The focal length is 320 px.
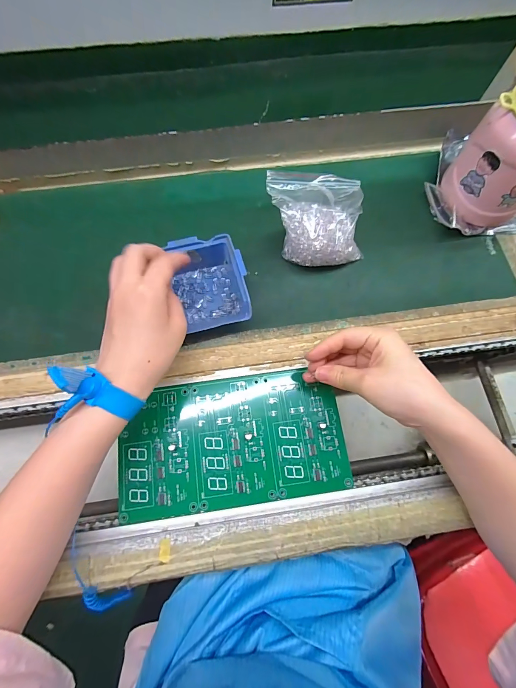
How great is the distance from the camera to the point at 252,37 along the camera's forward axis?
1345 mm

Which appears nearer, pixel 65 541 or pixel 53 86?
pixel 65 541

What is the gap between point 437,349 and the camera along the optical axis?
35.8 cm

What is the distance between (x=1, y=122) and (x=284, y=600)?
6.671ft

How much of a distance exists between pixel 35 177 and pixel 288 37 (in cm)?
150.8

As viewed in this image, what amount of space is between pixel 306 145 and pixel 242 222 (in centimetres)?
12.8

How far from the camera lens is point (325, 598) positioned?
1.307 feet

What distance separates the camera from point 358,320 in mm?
356

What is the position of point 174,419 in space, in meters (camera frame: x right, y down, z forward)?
(-0.086, 0.079, 0.329)

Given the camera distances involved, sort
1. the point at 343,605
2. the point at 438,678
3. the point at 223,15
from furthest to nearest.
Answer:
the point at 223,15, the point at 438,678, the point at 343,605

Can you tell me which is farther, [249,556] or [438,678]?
[438,678]

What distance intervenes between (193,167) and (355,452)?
43.4 centimetres

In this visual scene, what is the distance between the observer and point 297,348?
345mm

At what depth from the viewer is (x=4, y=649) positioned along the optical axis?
0.217 metres

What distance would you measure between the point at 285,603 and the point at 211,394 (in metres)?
0.269

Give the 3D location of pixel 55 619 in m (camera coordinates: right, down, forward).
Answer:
(-0.555, 0.756, 0.866)

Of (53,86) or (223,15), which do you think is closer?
(53,86)

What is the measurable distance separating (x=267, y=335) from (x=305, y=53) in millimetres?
1669

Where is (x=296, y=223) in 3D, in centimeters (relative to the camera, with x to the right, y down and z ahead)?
(4.1, -12.6, 33.4)

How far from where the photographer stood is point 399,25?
1329 millimetres

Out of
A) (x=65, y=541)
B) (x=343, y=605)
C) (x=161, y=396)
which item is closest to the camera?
(x=65, y=541)

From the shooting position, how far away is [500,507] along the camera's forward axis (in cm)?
26.0

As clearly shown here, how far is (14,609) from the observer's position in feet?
0.741
